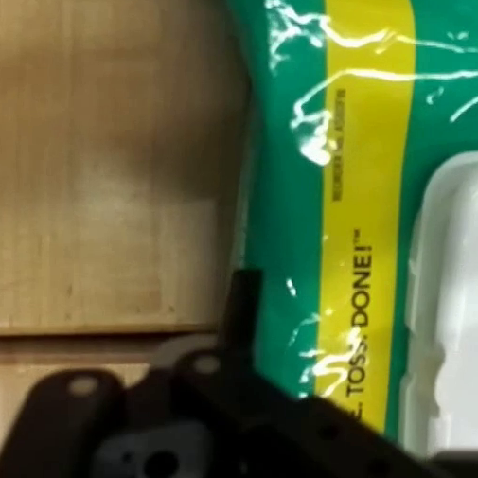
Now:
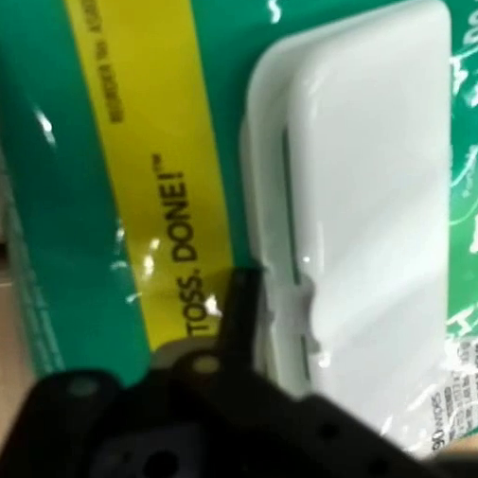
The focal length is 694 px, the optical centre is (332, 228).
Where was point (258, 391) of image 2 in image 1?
on the gripper
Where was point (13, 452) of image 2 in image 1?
on the gripper
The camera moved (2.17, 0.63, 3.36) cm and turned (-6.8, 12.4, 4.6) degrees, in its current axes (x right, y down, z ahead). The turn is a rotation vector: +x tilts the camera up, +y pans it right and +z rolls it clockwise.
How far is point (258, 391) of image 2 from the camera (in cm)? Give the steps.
In image 1: it moves with the camera, so can't triangulate
Estimated depth: about 10.7 cm
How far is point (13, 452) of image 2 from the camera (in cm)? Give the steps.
In image 1: it moves with the camera, so can't triangulate
Estimated depth: about 9.2 cm
